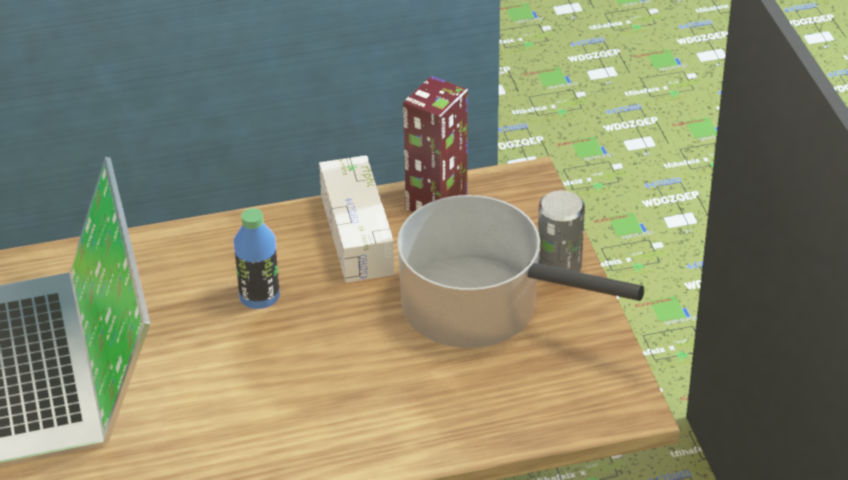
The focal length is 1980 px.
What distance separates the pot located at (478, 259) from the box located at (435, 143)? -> 0.2 metres
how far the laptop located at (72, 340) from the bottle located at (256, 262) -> 0.3 metres
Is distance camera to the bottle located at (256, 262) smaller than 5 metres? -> yes
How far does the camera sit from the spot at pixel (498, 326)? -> 2.8 metres
